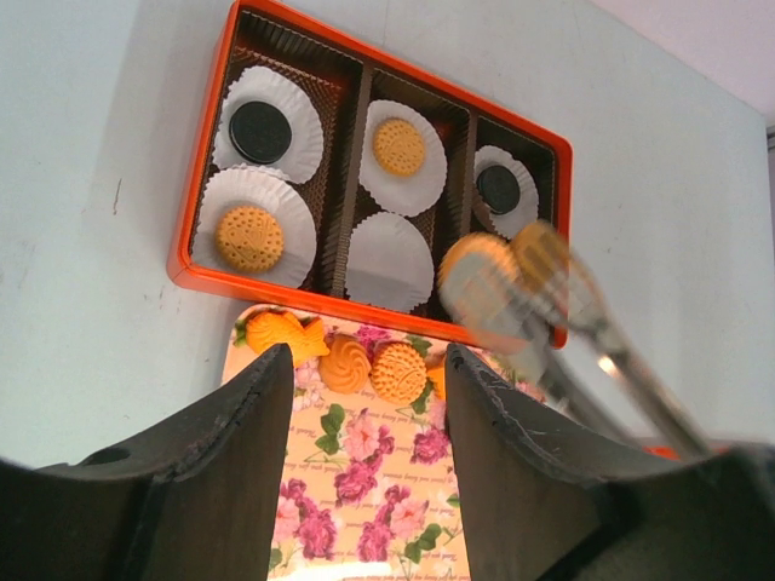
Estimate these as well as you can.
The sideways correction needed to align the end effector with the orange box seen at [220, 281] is 92 millimeters left.
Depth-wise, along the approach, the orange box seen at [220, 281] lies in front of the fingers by 128 millimeters.
